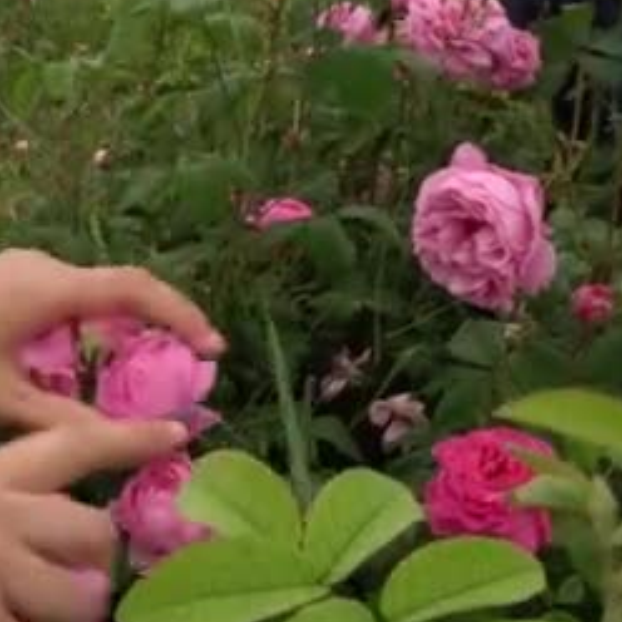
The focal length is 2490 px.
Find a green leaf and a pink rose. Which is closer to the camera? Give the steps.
Green leaf: pixel (216, 593), depth ≈ 79.2 cm
Pink rose: pixel (482, 231), depth ≈ 114.0 cm
Depths: 79.2 < 114.0
Closer: green leaf
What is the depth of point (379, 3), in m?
1.42
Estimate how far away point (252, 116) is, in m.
1.42
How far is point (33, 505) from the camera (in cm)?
85.6
